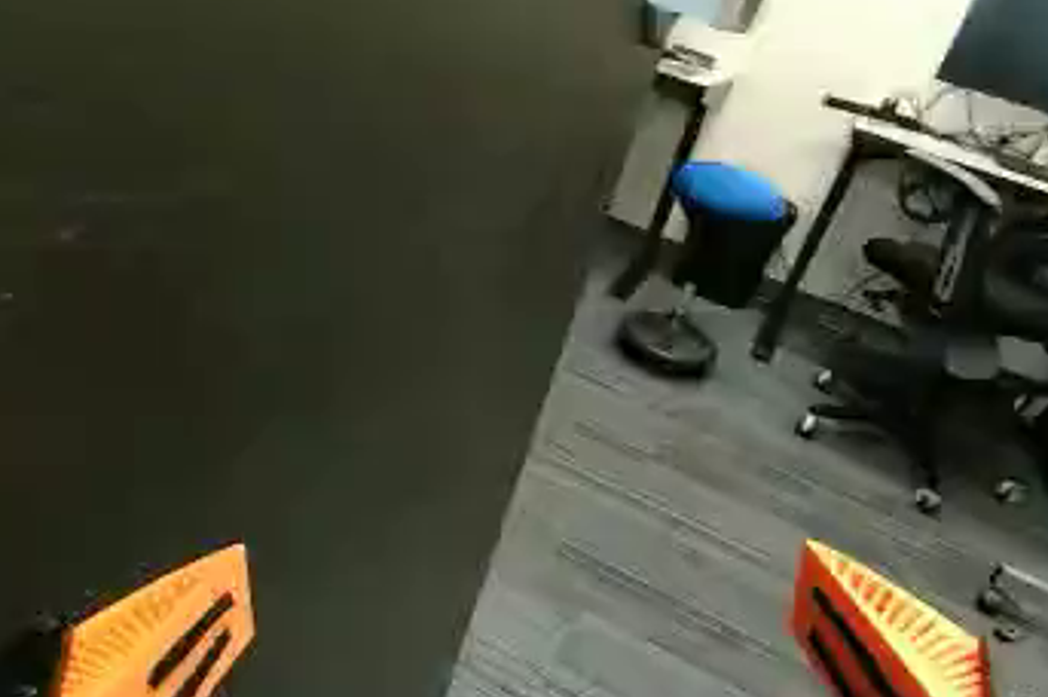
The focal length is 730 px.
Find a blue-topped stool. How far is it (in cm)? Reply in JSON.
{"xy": [737, 212], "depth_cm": 191.2}
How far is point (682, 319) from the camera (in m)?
2.387
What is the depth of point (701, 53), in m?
2.648
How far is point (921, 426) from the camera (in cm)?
217.1
